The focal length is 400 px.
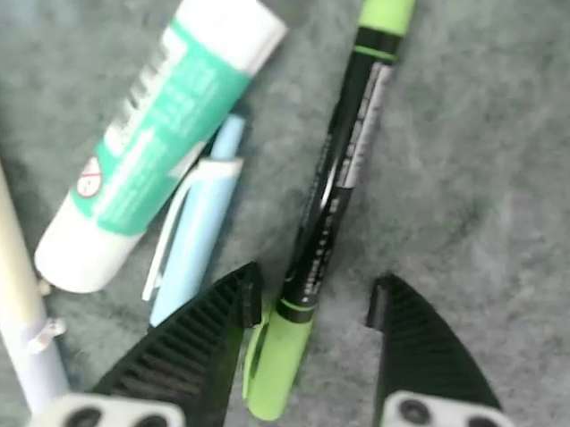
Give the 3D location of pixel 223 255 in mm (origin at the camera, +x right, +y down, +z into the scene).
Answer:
(-18, 12, 115)

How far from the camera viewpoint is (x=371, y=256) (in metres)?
0.112

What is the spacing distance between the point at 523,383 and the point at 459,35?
0.357 ft

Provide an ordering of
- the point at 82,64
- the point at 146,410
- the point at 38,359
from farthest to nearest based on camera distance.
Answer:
the point at 38,359 > the point at 82,64 > the point at 146,410

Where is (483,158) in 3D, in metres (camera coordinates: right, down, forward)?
(0.050, -0.014, 0.100)

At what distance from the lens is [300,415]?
0.138 m

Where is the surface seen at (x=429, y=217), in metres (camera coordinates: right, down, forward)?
(0.038, 0.001, 0.107)

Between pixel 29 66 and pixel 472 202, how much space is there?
0.375 feet

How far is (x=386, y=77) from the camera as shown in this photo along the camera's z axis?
0.292ft

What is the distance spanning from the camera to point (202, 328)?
96mm

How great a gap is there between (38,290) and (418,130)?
116mm

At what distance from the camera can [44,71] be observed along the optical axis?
9.7 cm

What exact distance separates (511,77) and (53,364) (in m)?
0.152

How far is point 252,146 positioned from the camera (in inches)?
4.02

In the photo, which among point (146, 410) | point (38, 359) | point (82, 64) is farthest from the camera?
point (38, 359)

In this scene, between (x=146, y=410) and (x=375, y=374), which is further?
(x=375, y=374)

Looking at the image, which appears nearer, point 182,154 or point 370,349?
point 182,154

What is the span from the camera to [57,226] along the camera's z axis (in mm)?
98

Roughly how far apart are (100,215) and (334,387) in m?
0.090

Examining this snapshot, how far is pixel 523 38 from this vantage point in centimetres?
8.9

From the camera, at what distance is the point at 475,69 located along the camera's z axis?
9.2 cm

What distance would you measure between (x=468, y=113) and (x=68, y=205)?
0.317ft

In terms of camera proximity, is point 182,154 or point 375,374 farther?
point 375,374
